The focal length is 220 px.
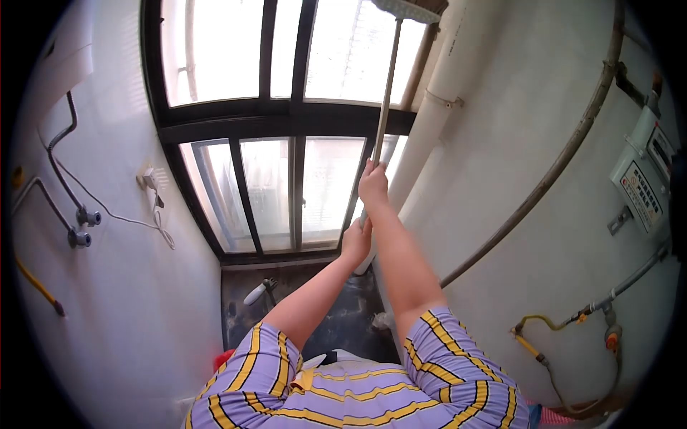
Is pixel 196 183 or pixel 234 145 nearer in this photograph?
pixel 234 145

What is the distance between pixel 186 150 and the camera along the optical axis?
2.431 ft

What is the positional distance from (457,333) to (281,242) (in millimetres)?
1393

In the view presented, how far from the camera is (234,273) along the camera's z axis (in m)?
1.418

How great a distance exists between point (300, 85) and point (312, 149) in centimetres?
40.1

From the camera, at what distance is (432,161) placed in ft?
3.284

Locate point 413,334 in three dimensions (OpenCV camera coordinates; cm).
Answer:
(9.7, 19.9, 28.7)

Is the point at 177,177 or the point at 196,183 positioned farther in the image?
the point at 196,183

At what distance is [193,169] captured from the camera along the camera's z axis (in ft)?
2.801

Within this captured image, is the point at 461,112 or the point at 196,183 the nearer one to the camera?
the point at 461,112

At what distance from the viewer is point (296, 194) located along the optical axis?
1.108 metres

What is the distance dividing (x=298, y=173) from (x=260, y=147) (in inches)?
38.72

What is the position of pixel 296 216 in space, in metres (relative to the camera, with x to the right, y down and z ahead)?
(-0.302, 0.062, 1.236)

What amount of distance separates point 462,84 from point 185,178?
3.996ft

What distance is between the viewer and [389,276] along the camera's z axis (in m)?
0.378

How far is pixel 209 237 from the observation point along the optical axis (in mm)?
1180

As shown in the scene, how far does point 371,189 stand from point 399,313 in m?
0.262

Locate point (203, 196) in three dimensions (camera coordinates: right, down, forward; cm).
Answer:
(-80.3, -4.7, 102.1)

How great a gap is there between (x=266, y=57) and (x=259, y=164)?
1157 mm

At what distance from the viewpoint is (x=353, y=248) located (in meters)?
0.488

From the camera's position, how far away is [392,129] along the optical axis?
2.085m
